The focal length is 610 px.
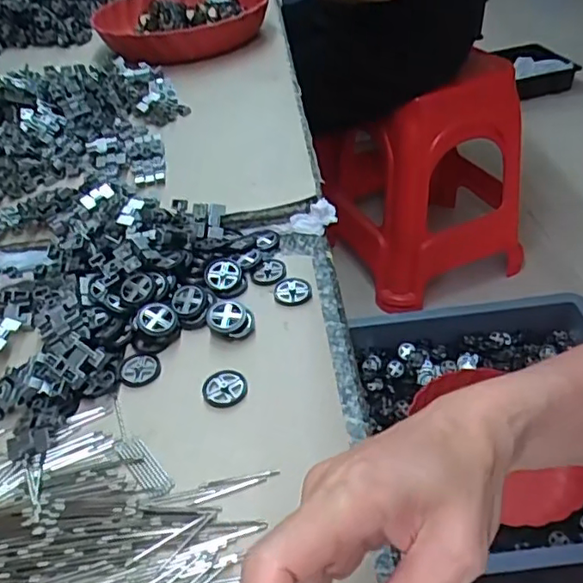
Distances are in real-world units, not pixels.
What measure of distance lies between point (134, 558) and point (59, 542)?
41 millimetres

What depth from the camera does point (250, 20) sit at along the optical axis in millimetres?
760

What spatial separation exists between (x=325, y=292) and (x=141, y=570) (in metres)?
0.226

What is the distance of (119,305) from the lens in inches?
16.87

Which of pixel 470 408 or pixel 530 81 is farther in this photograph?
pixel 530 81

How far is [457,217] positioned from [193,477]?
4.672 feet

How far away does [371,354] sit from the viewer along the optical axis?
0.939m

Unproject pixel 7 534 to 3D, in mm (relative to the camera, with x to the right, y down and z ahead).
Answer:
(-148, 126, 317)

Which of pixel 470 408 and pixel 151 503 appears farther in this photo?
pixel 151 503

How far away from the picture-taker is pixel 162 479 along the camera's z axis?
338 mm

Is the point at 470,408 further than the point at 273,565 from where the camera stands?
Yes

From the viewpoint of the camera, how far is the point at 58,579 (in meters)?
0.299

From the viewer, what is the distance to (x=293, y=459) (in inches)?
13.45

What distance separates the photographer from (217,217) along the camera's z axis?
0.487 metres

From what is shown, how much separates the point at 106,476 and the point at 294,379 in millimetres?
125

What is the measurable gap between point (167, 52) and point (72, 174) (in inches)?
10.46

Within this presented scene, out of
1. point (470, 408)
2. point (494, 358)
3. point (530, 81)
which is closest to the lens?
point (470, 408)

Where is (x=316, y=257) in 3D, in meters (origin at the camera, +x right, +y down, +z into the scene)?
(0.019, -0.027, 0.483)

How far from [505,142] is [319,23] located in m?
0.482

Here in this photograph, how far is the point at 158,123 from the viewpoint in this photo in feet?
2.112

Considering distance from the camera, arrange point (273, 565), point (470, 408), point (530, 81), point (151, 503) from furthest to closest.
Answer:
point (530, 81)
point (151, 503)
point (470, 408)
point (273, 565)

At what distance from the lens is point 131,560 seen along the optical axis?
0.304 metres

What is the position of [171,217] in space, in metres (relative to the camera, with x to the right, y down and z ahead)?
(-0.096, -0.059, 0.485)
